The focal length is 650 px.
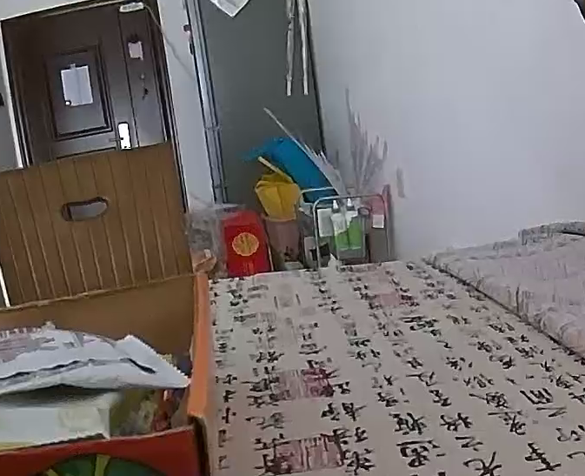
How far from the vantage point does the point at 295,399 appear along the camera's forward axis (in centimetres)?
37.4

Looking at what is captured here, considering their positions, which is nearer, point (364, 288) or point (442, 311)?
point (442, 311)

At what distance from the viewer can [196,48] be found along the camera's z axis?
303.7 cm

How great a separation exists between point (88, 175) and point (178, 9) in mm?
3722

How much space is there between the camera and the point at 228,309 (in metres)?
0.593

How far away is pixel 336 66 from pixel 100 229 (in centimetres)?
166.2

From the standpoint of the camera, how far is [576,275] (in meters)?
0.583

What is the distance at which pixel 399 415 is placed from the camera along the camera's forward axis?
340mm

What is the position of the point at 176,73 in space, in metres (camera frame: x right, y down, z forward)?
(-0.813, -1.249, 4.681)

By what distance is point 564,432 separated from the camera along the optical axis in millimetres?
307

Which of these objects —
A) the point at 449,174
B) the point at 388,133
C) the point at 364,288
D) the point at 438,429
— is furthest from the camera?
the point at 388,133

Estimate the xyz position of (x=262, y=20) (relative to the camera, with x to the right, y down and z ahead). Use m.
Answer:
(-0.110, -1.070, 3.039)

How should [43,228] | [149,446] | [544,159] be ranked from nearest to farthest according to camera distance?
[149,446]
[544,159]
[43,228]

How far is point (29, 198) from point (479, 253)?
0.864 metres

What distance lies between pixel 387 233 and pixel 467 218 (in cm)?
67.0

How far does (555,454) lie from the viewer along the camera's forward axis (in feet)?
0.931

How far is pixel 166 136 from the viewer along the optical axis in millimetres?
4751

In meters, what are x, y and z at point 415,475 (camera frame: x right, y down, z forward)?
(0.058, 0.105, 0.278)

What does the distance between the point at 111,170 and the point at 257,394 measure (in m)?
0.970

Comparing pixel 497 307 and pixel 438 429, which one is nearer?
pixel 438 429

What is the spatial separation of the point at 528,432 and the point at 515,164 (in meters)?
0.983

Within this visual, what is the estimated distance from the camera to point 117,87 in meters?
4.652

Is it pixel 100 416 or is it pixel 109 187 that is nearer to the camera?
pixel 100 416
